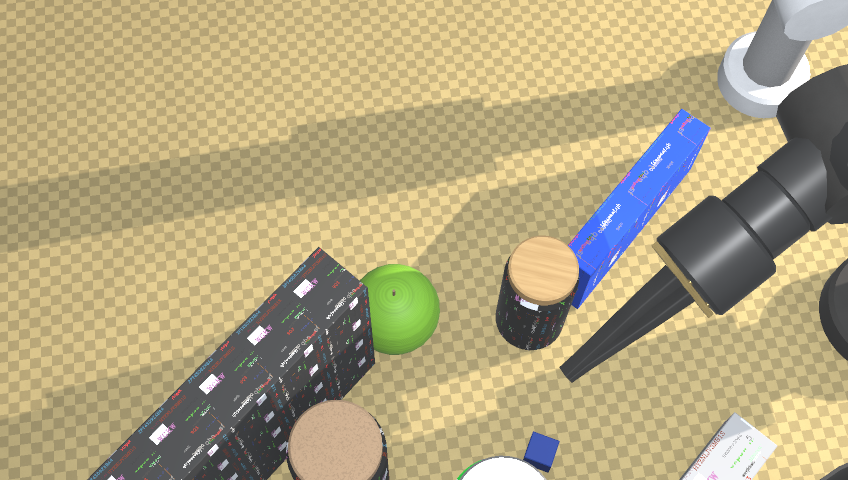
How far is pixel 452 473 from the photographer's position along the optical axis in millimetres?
1033

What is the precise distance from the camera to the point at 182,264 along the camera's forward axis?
111.2cm

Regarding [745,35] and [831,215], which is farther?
[745,35]

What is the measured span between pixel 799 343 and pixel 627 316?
9.60 inches

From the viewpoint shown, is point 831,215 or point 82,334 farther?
point 82,334

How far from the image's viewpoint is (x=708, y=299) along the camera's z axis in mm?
909

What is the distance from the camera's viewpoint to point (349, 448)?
894 millimetres

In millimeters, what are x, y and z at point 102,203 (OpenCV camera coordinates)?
(-322, -37, 1137)

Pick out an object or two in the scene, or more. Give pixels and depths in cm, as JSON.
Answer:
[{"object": "cube", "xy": [541, 451], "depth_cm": 101.6}]

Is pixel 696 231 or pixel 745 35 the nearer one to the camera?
pixel 696 231

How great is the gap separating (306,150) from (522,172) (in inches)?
8.74

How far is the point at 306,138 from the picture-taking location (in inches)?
46.01

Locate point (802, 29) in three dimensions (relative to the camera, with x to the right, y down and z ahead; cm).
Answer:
(34.7, -19.3, 104.0)

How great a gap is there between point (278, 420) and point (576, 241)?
312mm

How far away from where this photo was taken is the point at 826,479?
919 millimetres

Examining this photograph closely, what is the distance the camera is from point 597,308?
1.10 m

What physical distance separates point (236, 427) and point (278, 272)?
0.28 meters

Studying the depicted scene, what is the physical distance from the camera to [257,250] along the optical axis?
1.12m
